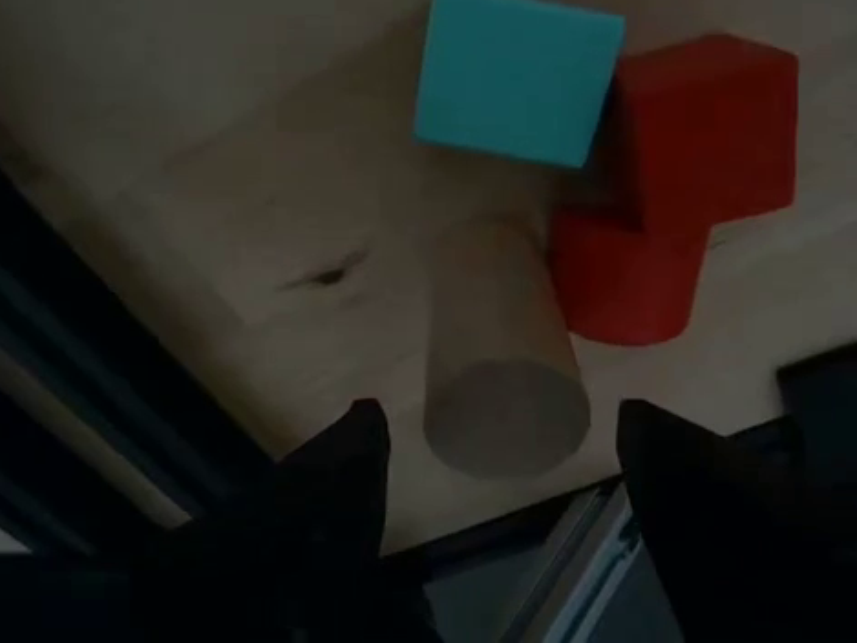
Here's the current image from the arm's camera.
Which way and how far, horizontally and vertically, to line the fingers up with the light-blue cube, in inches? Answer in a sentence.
In the plane perpendicular to the gripper's axis, the tool must move to align with the light-blue cube by 0.1 inches to the right and 2.4 inches up.

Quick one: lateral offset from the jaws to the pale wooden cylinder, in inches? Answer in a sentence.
The left/right gap between the gripper fingers and the pale wooden cylinder measures 0.1 inches to the left.

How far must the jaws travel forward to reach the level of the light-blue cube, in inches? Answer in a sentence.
Looking down the gripper's axis, the fingertips are behind the light-blue cube by 0.9 inches.

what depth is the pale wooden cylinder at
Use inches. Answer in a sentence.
The pale wooden cylinder sits 3.8 inches from the camera.

